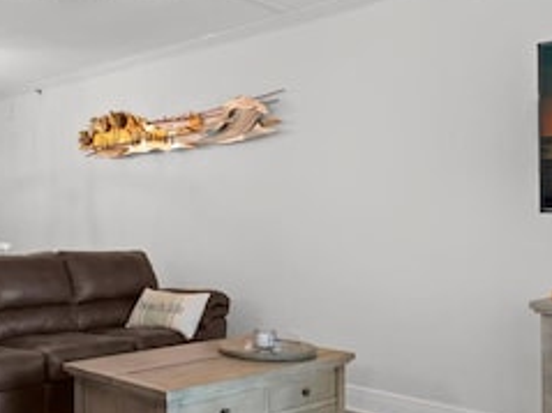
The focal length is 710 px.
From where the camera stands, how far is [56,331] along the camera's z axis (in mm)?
4434

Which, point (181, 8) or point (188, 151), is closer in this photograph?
point (181, 8)

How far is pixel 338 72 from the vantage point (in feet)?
16.1

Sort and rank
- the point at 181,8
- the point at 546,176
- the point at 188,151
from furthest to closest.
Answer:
the point at 188,151 > the point at 181,8 > the point at 546,176

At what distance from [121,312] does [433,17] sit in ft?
8.89

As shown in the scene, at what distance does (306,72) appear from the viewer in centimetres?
507

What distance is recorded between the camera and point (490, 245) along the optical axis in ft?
14.1

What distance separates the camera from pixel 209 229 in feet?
18.2

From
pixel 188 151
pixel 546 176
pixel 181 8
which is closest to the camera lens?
pixel 546 176

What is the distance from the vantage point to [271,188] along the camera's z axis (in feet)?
17.0

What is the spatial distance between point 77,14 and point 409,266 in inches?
108

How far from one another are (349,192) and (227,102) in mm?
1249

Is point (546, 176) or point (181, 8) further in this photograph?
point (181, 8)

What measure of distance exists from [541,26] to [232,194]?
7.37 ft

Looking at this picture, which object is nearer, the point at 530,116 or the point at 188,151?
the point at 530,116

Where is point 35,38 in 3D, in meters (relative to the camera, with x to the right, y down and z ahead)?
(-1.85, -1.32, 5.26)

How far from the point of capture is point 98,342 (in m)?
4.07

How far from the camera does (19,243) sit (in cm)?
722

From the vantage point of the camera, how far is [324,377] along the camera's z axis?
369 cm

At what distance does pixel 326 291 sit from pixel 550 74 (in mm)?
1829

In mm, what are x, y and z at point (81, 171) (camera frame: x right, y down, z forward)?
(-1850, -334, 6572)

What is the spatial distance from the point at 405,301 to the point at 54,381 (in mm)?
2145

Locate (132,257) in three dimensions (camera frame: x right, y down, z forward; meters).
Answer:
(-1.08, 0.38, 5.23)
